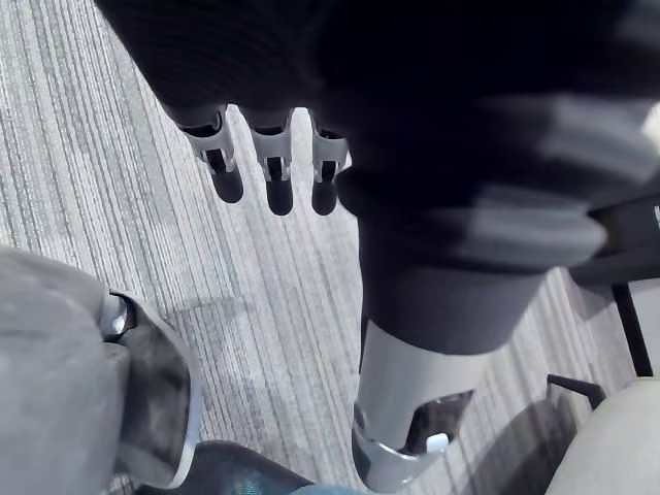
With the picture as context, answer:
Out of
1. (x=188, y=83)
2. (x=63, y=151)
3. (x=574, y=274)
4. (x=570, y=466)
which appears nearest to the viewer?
(x=188, y=83)

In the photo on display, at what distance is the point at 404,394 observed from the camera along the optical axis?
0.250ft

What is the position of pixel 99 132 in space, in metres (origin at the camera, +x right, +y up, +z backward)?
(-0.276, 0.145, -0.363)

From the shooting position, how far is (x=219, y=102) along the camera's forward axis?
75 millimetres

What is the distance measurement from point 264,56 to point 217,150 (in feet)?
0.249

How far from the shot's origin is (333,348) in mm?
473

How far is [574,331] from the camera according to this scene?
889 millimetres

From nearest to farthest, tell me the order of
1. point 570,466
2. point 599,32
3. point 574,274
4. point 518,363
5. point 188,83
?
point 599,32
point 188,83
point 570,466
point 518,363
point 574,274

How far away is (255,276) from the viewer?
428mm

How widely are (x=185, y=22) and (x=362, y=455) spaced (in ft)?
0.372

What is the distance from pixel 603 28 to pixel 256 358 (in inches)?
16.89

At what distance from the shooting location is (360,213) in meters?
0.065

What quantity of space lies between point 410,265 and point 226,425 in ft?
1.325

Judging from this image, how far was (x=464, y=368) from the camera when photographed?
7.2 centimetres

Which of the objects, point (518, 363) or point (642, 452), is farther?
point (518, 363)

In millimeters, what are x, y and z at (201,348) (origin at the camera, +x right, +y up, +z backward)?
(-164, -110, -378)

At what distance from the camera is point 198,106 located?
7.7 centimetres

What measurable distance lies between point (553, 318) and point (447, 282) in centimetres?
97.4

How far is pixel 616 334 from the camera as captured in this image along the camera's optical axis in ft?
3.403

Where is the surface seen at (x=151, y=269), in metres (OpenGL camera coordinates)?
(-0.217, -0.015, -0.366)

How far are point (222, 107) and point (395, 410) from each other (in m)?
0.094

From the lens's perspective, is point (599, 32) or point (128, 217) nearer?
point (599, 32)
